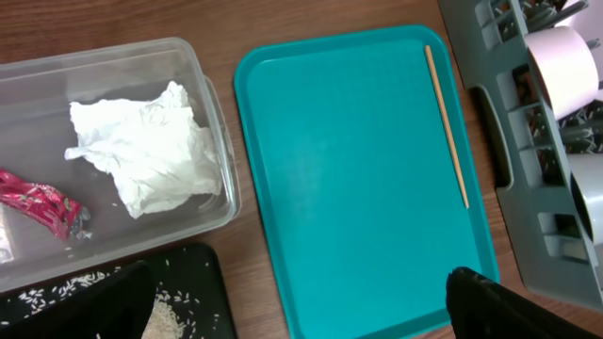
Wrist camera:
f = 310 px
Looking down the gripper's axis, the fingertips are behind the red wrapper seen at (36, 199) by 20.5 centimeters.
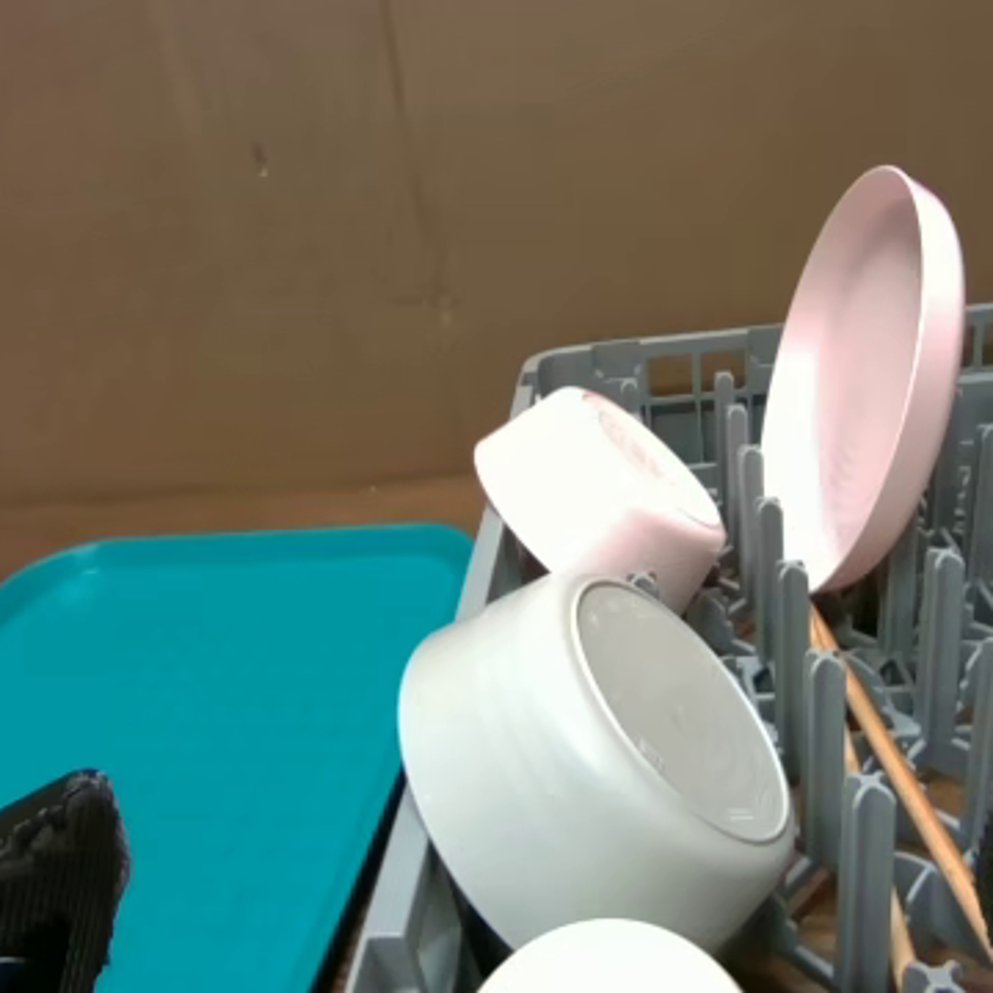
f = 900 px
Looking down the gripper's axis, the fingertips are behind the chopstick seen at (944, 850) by 12.2 centimeters.
